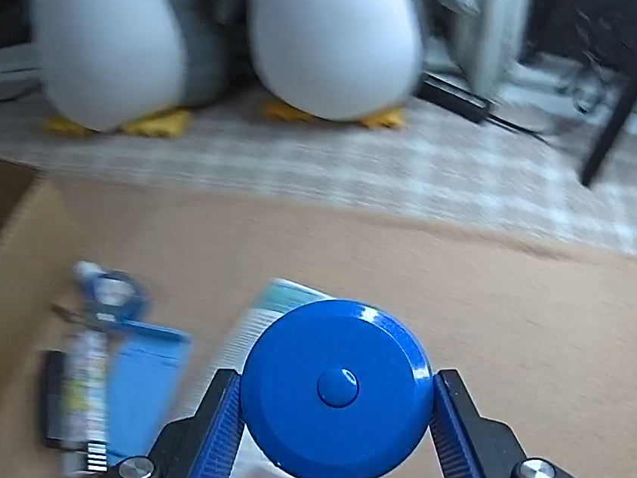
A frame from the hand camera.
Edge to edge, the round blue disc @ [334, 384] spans 5 cm.
